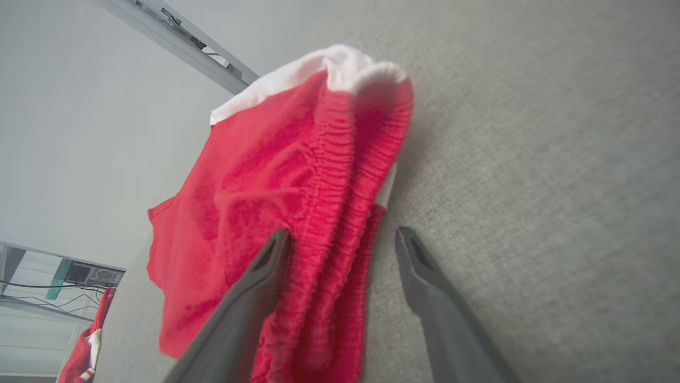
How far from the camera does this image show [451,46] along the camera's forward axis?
0.377ft

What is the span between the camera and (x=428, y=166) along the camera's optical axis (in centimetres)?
9.8

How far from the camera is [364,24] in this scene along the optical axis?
0.183 metres

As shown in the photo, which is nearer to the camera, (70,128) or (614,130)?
(614,130)

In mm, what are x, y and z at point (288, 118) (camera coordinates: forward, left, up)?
(118, 22, 33)

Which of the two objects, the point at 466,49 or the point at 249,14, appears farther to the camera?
the point at 249,14

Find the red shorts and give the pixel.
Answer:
(276, 180)

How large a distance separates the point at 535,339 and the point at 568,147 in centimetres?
5.2

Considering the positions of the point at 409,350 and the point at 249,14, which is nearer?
the point at 409,350

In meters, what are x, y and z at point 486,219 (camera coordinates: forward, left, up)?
(0.079, -0.044, -0.009)

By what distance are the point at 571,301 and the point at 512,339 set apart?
17 mm

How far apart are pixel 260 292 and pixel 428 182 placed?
67 millimetres

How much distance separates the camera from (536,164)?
75 mm

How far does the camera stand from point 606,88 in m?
0.070

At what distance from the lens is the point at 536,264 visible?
0.220ft

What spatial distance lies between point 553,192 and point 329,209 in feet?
0.218

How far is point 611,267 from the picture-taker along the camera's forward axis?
57mm

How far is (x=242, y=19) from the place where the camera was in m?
0.521
